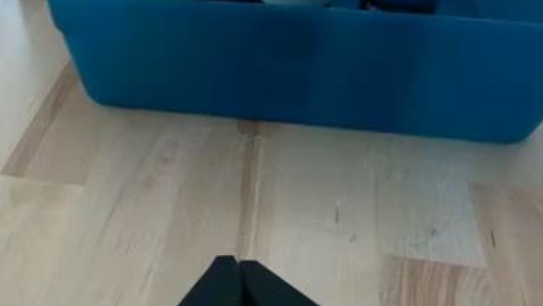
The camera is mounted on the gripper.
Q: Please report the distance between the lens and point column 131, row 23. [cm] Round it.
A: 22
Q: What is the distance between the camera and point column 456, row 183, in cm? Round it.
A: 25
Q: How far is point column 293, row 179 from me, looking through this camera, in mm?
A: 240
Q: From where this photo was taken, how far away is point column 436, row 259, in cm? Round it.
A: 21
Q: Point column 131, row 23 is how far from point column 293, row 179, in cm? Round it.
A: 10
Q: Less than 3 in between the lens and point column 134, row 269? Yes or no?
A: No
